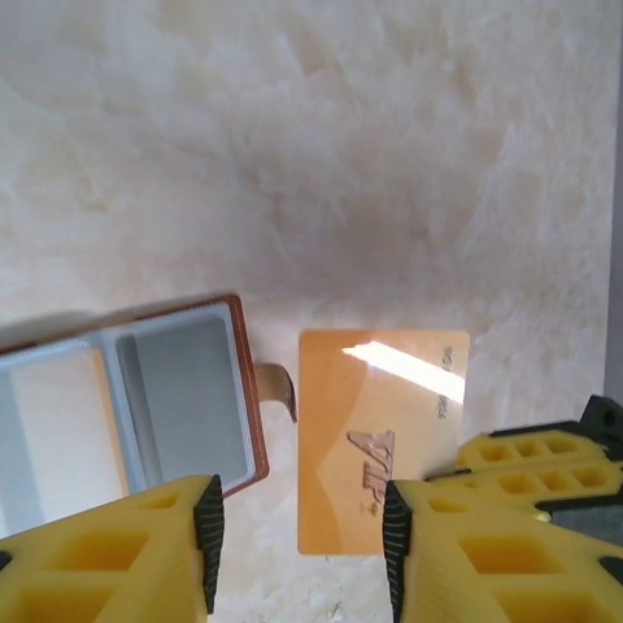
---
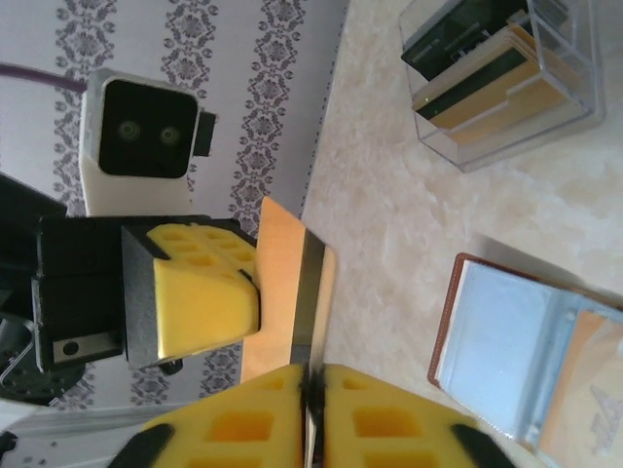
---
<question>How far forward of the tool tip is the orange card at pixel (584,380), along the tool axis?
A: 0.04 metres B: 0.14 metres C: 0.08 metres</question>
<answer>C: 0.08 metres</answer>
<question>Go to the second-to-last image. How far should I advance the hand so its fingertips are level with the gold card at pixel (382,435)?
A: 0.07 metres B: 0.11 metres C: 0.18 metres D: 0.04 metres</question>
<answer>A: 0.07 metres</answer>
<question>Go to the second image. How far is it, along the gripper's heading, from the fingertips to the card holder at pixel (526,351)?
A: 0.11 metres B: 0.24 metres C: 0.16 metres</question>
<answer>A: 0.11 metres</answer>
